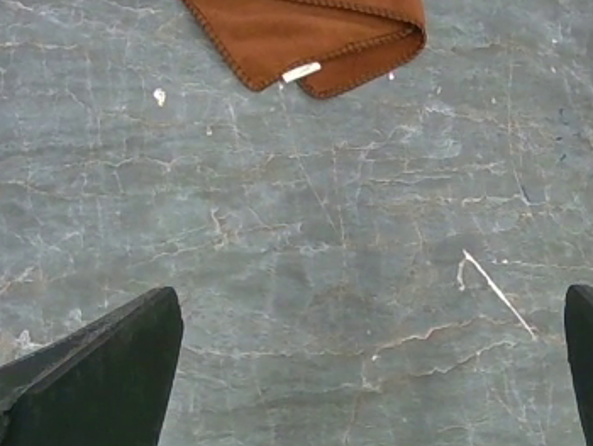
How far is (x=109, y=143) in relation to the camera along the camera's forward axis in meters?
0.38

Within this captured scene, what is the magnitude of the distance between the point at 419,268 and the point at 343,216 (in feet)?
0.18

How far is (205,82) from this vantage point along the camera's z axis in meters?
0.40

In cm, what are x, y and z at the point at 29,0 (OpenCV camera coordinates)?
(-15.1, -12.7, 39.5)

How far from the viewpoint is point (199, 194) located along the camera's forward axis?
37.8cm

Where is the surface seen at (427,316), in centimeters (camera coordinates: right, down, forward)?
(7.7, 5.4, 37.9)

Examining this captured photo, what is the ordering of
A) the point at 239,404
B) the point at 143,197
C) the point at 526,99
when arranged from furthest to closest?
the point at 526,99 → the point at 143,197 → the point at 239,404

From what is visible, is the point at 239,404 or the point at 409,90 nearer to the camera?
the point at 239,404

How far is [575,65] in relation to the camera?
453mm

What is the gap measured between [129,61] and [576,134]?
11.54 inches

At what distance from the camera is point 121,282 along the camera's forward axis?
1.173 ft

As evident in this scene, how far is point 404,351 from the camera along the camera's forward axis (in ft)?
1.22

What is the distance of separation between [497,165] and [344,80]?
11.2 centimetres

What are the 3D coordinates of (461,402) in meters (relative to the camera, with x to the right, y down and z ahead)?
(0.094, 0.102, 0.368)

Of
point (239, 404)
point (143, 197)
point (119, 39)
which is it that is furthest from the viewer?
point (119, 39)

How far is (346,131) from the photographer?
405mm

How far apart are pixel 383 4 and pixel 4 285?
0.897 ft

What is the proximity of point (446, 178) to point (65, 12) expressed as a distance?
246 millimetres

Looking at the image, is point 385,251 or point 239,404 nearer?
point 239,404

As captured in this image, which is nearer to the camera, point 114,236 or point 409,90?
point 114,236

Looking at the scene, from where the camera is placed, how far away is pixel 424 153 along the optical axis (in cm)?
41.0

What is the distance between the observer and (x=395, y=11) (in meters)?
0.42

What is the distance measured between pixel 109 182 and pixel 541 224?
261mm
